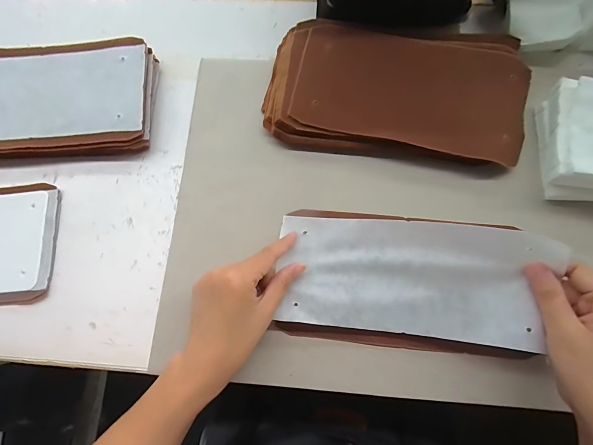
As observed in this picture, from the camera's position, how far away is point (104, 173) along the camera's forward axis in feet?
1.233

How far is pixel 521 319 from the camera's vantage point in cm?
28.0

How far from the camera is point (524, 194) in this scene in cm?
35.1

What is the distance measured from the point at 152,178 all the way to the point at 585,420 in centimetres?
45.2

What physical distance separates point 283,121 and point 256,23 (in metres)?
0.162

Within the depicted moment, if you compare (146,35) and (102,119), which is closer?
(102,119)

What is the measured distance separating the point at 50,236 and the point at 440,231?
1.329ft

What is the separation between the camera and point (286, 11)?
0.419 meters

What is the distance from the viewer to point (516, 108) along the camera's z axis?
0.350m

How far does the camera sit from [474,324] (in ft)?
0.965

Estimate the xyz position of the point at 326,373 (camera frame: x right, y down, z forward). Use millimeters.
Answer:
(29, 145, 314)

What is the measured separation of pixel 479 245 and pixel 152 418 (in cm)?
32.4

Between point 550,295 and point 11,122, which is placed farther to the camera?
point 11,122

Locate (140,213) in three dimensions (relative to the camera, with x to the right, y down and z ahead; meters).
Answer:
(-0.174, -0.010, 0.366)

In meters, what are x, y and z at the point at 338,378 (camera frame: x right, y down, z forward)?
(0.040, 0.149, 0.312)

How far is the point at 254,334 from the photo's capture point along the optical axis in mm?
288

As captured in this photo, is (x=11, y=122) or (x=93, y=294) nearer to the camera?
(x=93, y=294)

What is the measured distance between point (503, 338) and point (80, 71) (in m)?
0.527

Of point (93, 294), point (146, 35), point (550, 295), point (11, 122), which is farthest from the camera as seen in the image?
point (146, 35)

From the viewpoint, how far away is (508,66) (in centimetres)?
35.4

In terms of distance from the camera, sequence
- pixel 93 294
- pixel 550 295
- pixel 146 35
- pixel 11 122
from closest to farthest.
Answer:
pixel 550 295
pixel 93 294
pixel 11 122
pixel 146 35

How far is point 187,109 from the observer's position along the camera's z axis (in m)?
0.395

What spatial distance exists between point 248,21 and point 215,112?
0.139 metres
